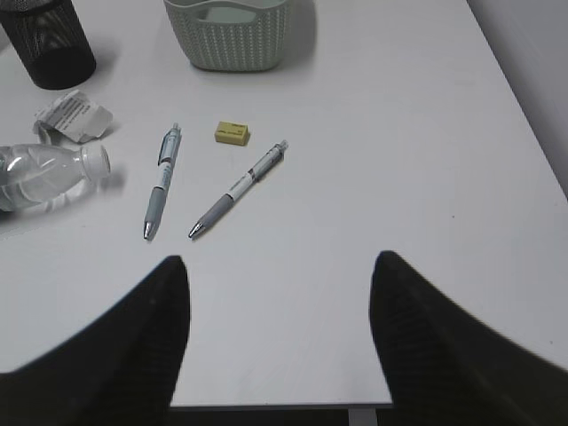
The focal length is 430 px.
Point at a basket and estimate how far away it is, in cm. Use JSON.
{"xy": [224, 35], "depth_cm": 48.9}
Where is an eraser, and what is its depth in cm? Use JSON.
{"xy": [233, 133], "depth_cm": 46.1}
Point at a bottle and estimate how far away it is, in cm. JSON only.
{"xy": [36, 172], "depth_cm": 38.8}
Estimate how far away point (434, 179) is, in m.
0.432
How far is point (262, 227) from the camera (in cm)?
39.9
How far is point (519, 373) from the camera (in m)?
0.067
